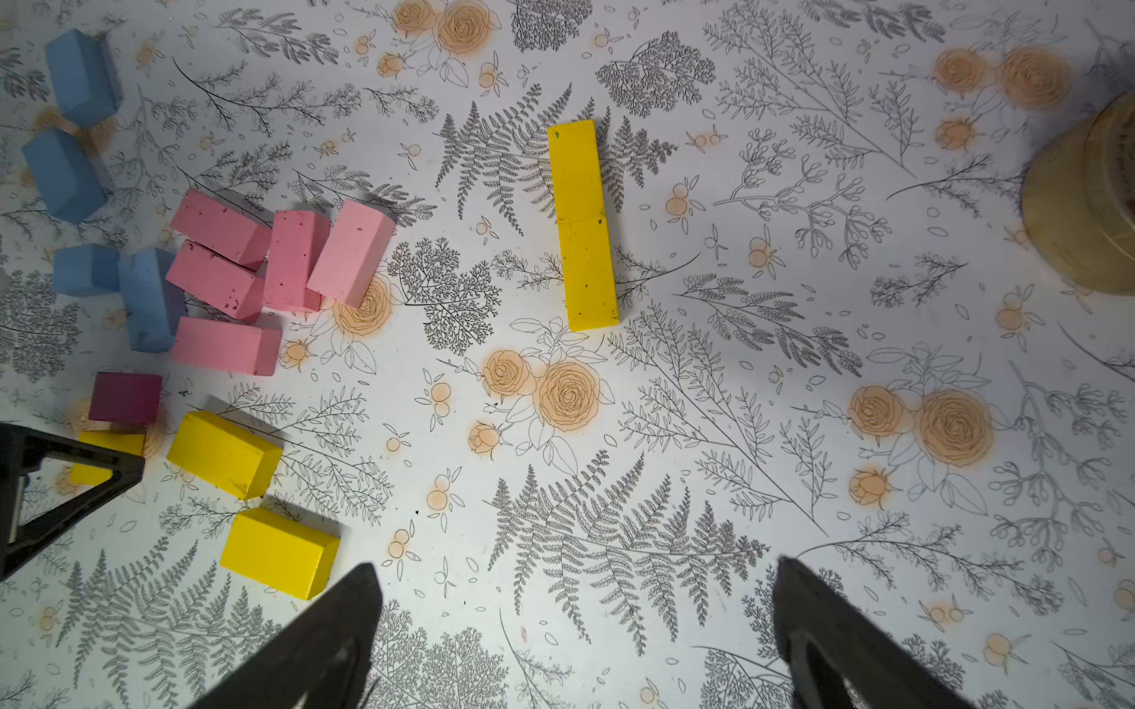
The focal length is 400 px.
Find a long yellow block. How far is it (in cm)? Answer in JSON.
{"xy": [573, 151], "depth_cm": 24.8}
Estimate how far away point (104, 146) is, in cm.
30.3
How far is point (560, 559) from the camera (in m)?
0.234
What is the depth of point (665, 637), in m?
0.224
